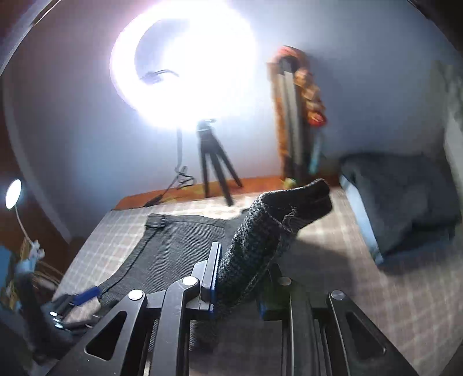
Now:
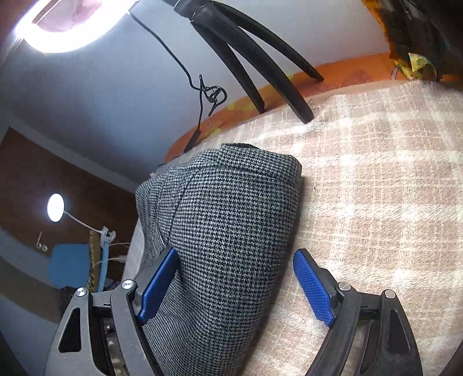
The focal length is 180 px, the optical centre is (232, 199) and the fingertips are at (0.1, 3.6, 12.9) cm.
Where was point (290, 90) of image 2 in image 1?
[227, 187]
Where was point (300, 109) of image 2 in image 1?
[229, 200]
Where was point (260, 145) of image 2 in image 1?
[205, 213]
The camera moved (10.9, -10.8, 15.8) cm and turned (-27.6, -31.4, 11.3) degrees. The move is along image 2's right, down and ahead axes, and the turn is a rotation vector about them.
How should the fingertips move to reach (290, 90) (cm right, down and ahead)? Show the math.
In image 1: (227, 187)
Lens distortion: too large to triangulate
Depth: about 13.3 cm
Right of the camera: about 5.2 cm
Down from the camera: about -9.8 cm
From the fingertips = (right, down, depth) - fingertips = (5.2, -9.8, 13.3) - (0.1, 3.6, 12.9) = (5.1, -13.4, 0.4) cm
If I closed now, would that point be between the fingertips? no
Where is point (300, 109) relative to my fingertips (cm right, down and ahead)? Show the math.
In image 1: (229, 200)
Lens distortion: too large to triangulate
Depth: about 14.2 cm
Right of the camera: about 6.2 cm
Down from the camera: about -8.3 cm
From the fingertips = (right, down, depth) - fingertips = (6.2, -8.3, 14.2) - (0.1, 3.6, 12.9) = (6.1, -11.9, 1.3) cm
If I closed now, would that point be between the fingertips? no
